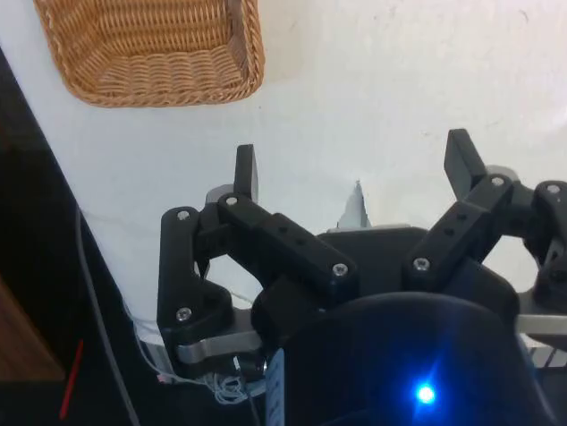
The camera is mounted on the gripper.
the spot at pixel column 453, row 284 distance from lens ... 5 inches
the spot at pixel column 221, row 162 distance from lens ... 26 inches
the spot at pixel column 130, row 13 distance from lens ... 21 inches
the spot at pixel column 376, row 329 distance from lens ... 4 inches
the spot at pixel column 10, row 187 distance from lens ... 63 inches
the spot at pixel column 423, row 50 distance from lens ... 22 inches
